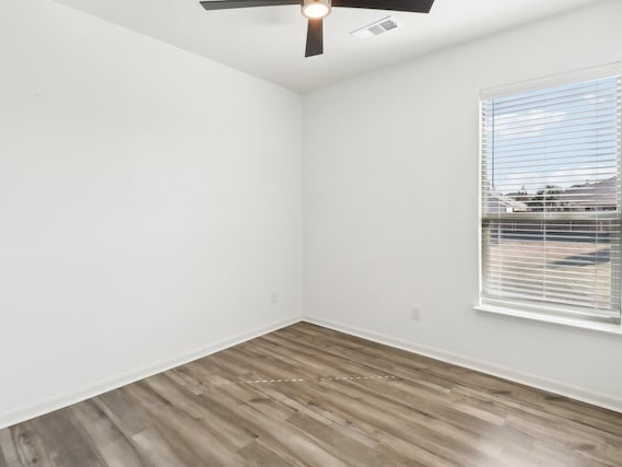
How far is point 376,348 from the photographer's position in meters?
3.55

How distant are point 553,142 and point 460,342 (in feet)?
5.71

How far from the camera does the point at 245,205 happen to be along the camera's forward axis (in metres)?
3.76

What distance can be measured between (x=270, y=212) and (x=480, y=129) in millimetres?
2188

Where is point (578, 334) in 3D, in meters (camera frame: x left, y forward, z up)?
(-1.88, 2.61, -0.71)

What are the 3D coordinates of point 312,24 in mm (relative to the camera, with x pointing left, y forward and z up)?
(-5, 2214, 1271)

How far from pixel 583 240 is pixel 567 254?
0.14 meters

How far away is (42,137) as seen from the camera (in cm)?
236

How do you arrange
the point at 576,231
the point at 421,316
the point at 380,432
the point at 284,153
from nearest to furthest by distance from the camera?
the point at 380,432, the point at 576,231, the point at 421,316, the point at 284,153

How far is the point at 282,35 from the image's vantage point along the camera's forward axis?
2873 millimetres

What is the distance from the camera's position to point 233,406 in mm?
2494

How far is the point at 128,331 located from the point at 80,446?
0.91 m

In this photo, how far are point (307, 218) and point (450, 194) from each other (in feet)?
5.67

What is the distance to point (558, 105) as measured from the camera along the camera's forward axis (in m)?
2.70

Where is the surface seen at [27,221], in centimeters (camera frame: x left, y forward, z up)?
(184, 231, 8)

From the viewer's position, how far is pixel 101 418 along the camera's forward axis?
7.65 feet

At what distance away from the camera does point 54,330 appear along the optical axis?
2.44 meters

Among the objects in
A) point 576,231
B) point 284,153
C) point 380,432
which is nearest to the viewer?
point 380,432

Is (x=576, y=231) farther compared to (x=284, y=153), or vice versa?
(x=284, y=153)

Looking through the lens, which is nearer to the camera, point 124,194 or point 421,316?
point 124,194

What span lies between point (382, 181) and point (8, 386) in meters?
3.34

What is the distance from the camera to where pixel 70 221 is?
2.50 m

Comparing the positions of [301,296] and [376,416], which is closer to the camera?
[376,416]
